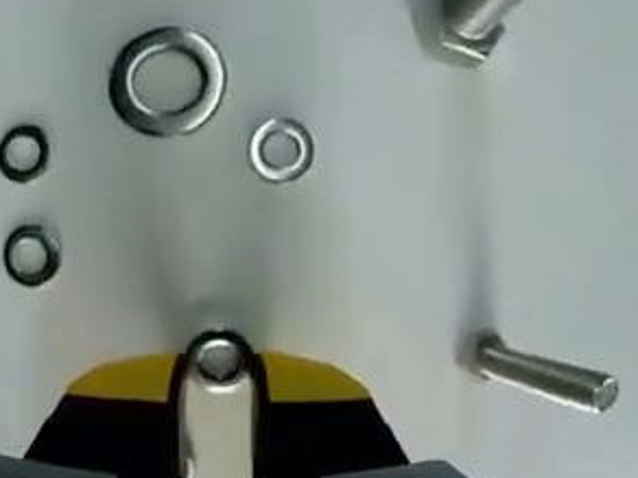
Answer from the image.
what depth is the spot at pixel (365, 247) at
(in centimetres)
14.3 centimetres

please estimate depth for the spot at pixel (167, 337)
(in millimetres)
130 millimetres

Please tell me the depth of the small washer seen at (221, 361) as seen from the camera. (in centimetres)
13.1 centimetres

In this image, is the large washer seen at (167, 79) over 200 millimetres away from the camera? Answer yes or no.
no

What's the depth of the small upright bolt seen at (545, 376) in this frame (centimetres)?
11.8 centimetres

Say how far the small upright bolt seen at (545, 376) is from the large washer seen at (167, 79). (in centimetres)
14.5 centimetres

